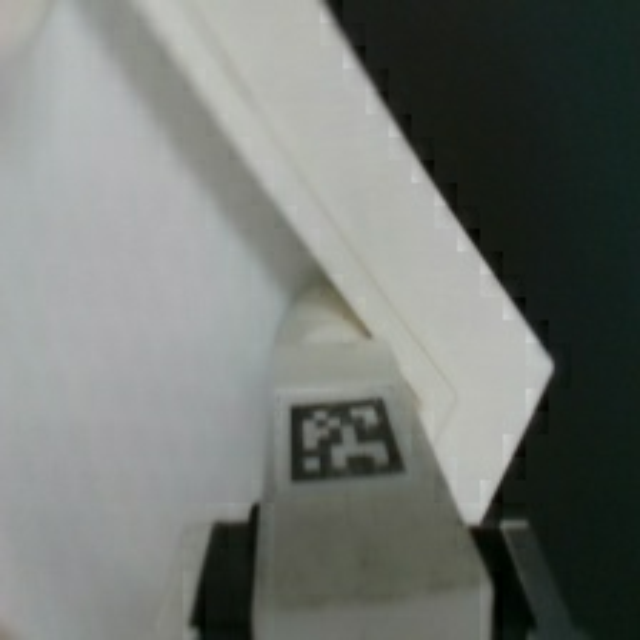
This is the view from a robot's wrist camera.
Could you work out the distance between the spot at pixel <421, 230> and the spot at pixel <564, 135>? (Unit: inches) -> approximately 2.5 in
Does the spot at pixel <295, 38> or the spot at pixel <30, 124> sit farther from the camera? -> the spot at pixel <30, 124>
Next: the spot at pixel <238, 32> or the spot at pixel <592, 444>, which is closer to the camera? -> the spot at pixel <238, 32>
